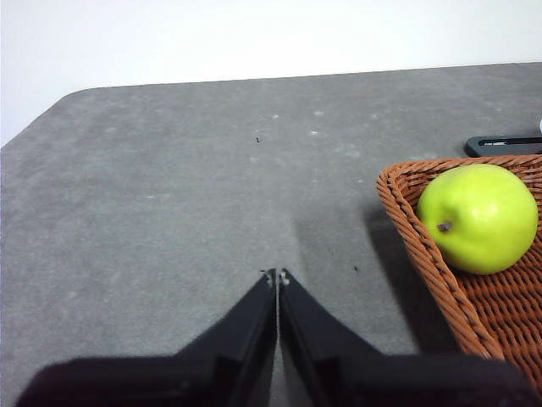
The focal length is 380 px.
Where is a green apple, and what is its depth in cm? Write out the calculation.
Position in the image: (478, 217)
Edge pixels: (448, 170), (515, 263)
Apparent size = sqrt((515 - 448)^2 + (263 - 170)^2) = 115 px
True size ≈ 7.1 cm
Distance = focal length * true size / apparent size = 380 * 7.1 / 115 = 23.5 cm
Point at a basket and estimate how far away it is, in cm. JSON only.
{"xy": [423, 246], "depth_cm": 22.2}
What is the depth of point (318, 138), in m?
0.491
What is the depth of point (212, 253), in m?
0.316
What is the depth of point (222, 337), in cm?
8.6
